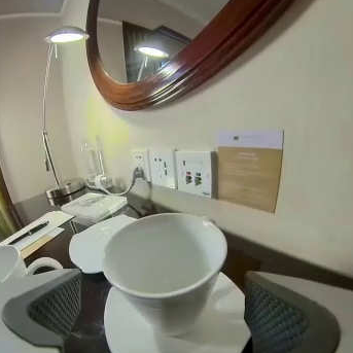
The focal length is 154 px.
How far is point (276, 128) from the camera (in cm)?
16.7
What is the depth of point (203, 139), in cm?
26.0
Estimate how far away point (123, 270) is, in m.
0.108
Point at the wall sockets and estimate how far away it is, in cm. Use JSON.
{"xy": [182, 172], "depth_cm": 31.6}
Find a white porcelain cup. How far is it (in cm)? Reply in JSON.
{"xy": [162, 265], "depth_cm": 13.1}
